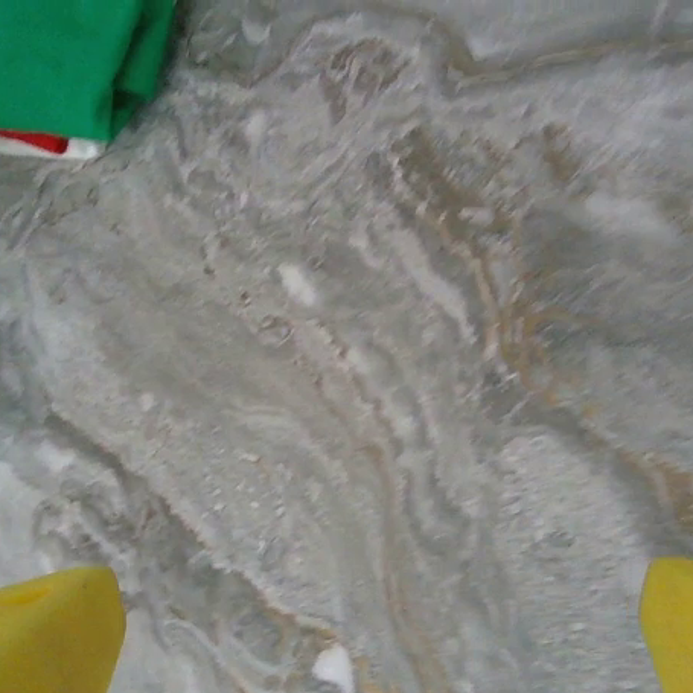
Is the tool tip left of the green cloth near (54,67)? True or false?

false

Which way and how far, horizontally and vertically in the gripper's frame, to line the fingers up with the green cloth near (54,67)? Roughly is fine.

0.20 m to the left, 0.08 m up

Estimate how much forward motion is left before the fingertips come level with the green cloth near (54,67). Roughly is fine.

roughly 0.34 m

